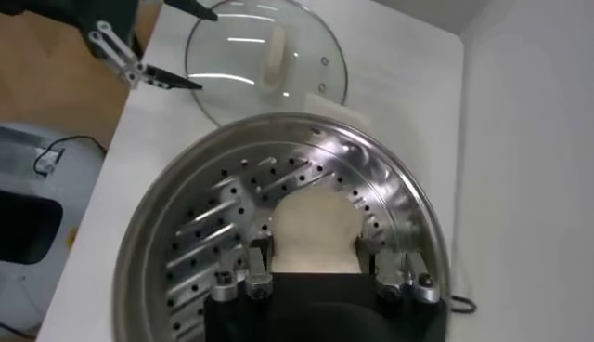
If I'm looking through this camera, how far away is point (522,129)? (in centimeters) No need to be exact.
48 centimeters.

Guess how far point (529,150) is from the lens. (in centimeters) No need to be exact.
46 centimeters.

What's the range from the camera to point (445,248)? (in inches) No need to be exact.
12 inches.

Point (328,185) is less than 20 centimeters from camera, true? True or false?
False.

